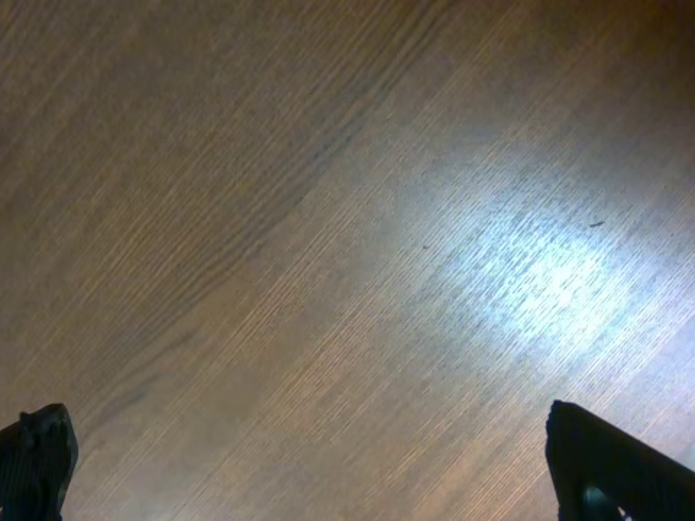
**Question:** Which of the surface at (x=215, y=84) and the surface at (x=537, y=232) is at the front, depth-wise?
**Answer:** surface at (x=215, y=84)

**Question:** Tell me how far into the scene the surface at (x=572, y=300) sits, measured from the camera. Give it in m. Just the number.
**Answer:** 0.348

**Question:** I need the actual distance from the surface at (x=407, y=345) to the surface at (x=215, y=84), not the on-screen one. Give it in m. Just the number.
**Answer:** 0.208

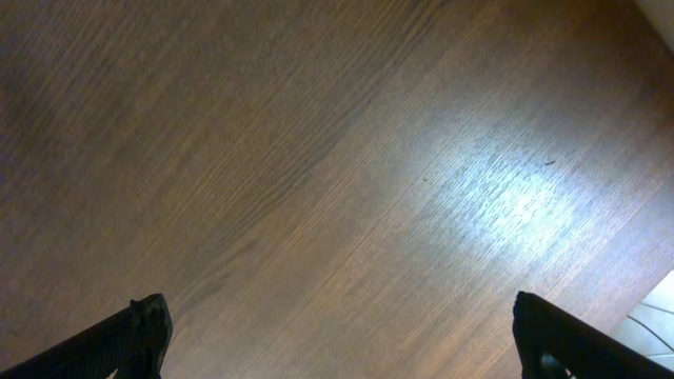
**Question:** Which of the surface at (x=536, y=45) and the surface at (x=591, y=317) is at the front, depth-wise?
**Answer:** surface at (x=536, y=45)

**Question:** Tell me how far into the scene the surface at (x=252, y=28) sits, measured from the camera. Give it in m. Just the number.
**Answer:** 0.262

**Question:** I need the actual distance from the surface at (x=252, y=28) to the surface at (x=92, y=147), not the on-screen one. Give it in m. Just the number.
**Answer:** 0.157

